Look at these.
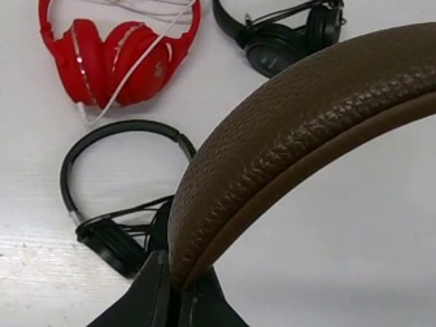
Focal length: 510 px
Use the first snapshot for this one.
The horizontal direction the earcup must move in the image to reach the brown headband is right.
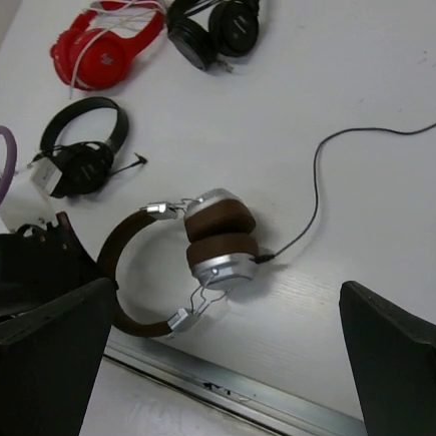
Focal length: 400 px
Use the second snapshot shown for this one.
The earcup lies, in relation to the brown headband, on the right side of it in the image.
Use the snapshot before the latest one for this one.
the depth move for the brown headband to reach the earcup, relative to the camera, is farther
